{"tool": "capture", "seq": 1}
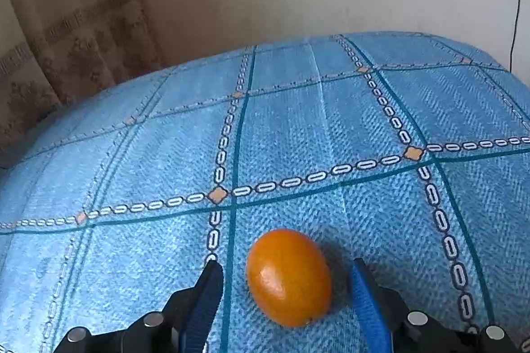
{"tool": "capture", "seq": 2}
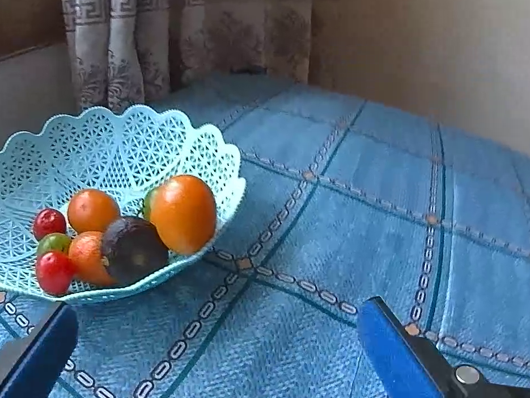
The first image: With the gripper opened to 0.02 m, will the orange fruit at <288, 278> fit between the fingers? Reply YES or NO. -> NO.
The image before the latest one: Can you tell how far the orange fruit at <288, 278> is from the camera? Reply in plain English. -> The camera is 0.102 m from the orange fruit at <288, 278>.
